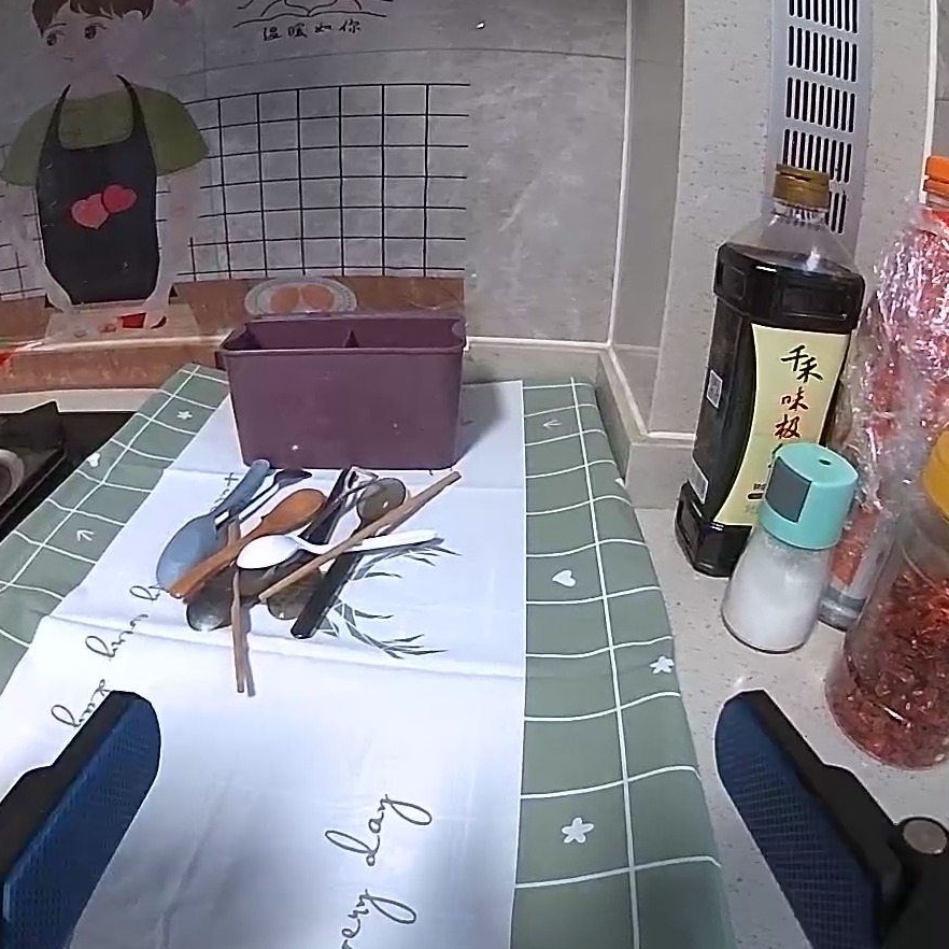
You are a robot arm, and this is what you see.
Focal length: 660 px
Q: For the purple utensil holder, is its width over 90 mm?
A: yes
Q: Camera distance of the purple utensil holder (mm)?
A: 497 mm
